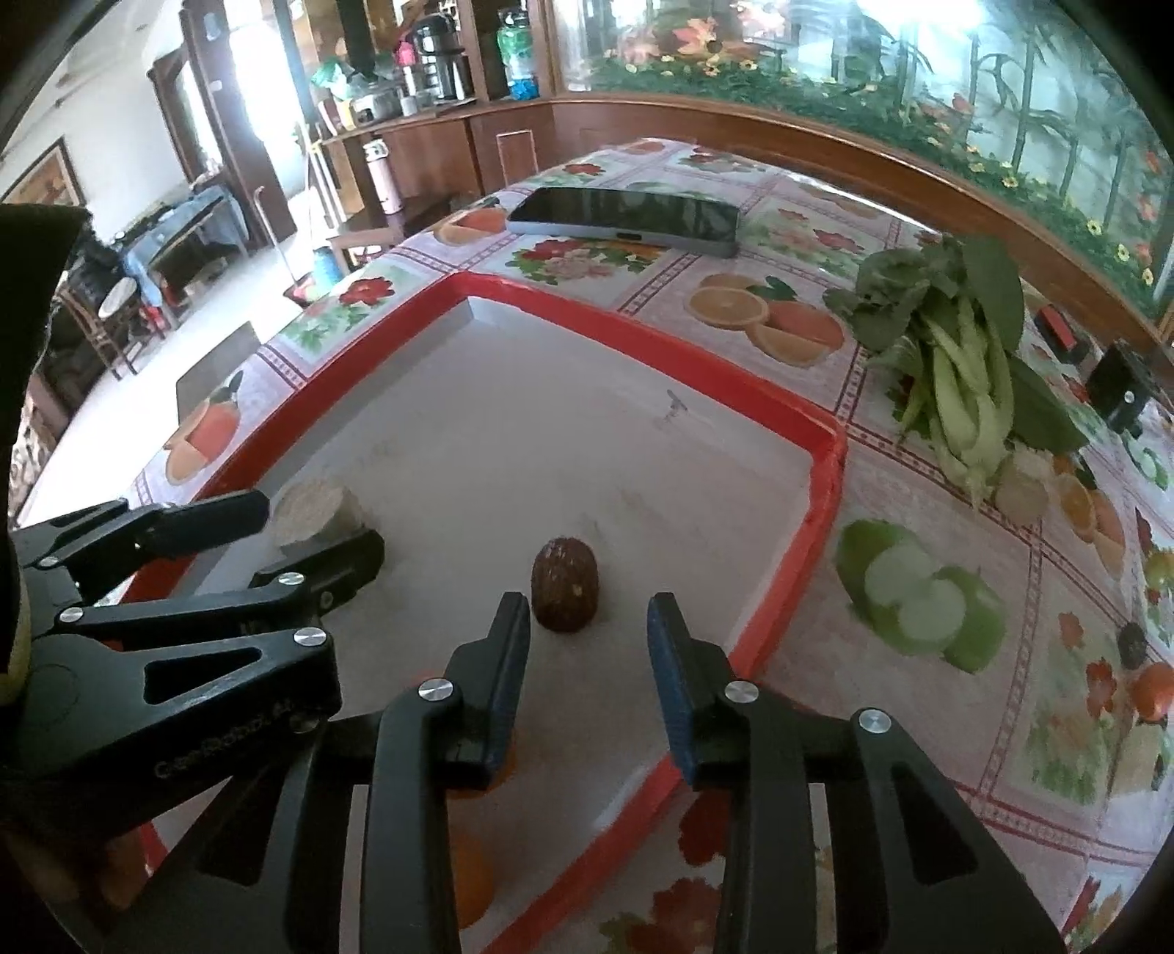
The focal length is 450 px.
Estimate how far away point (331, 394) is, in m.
0.18
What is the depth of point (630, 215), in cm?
27.0
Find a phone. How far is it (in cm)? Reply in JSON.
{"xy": [624, 219], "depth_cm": 26.7}
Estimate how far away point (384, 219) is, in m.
1.08
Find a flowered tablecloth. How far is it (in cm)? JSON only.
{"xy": [918, 588], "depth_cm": 12.8}
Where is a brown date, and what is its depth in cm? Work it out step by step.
Location: (563, 593)
Endpoints: (565, 537), (565, 633)
Size in the image = 633 − 537 = 96 px
Actual size ≈ 2.9 cm
Depth = focal length × actual size / size in the image = 450 × 2.9 / 96 = 13.6 cm
